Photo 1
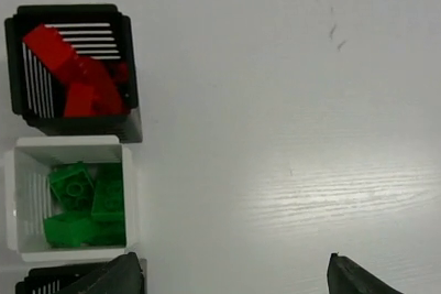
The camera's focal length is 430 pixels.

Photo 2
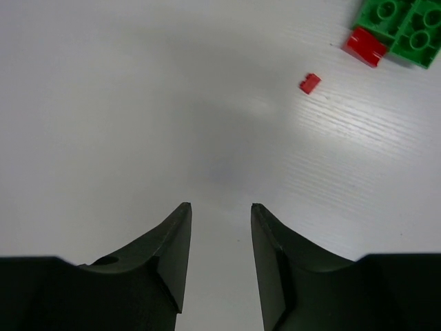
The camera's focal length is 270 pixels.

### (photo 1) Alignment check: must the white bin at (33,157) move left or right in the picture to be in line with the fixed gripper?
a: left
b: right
b

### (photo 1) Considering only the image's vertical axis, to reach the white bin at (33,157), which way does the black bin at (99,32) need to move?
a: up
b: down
b

